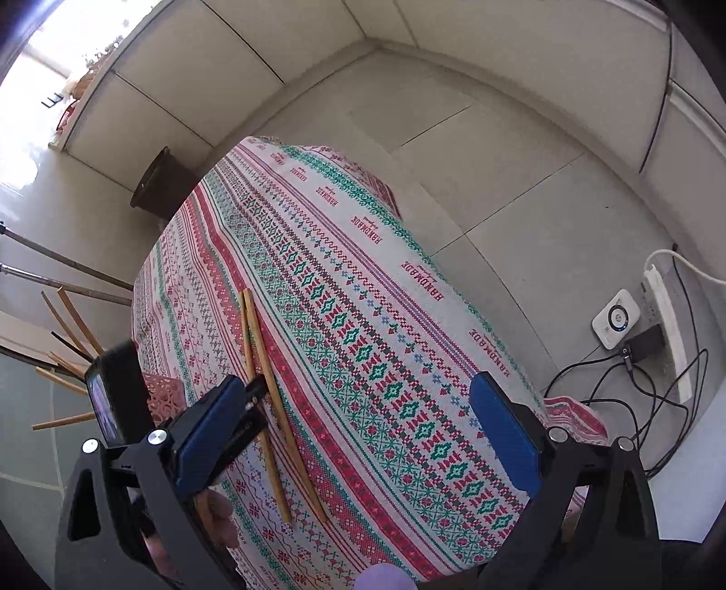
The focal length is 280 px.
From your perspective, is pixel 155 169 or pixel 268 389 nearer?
pixel 268 389

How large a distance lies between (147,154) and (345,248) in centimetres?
118.0

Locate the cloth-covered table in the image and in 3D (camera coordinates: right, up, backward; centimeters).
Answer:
(409, 282), at (3.7, 1.3, -20.4)

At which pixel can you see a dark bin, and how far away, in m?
(159, 186), 0.736 m

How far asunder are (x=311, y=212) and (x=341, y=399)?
18.7 centimetres

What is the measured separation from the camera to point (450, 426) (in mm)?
161

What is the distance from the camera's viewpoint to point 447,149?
1.774 ft

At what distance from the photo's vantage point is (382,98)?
70.5 cm

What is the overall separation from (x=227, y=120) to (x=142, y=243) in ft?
1.989

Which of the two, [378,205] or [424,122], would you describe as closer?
[378,205]

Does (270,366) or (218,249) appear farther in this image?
(218,249)

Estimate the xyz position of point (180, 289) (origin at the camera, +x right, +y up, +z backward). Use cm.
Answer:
(-27.0, 1.6, -36.5)

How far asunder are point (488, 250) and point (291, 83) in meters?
1.037

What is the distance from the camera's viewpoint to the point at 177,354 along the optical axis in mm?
333

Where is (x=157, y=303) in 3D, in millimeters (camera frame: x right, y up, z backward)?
(-345, -6, -391)

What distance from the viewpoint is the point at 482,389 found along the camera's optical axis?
0.097 meters

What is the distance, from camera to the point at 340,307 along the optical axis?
22.8 cm

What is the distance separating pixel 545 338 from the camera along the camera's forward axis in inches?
14.22

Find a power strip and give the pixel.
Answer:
(667, 327)

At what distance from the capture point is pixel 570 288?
1.173 ft
